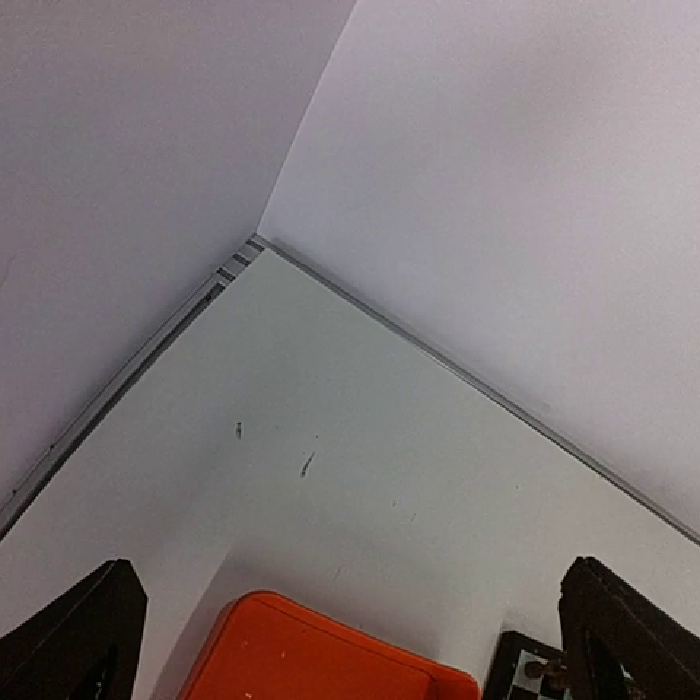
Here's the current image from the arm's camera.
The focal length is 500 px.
The arm brings its fingertips to the small square chessboard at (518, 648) by translating the gripper 14.3 cm to the right, 30.0 cm down and 14.8 cm forward.
The remaining forward travel before the fingers are even with the orange tray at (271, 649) is 11.7 cm.
You point straight at the orange tray after moving 5.5 cm to the left and 23.4 cm down.
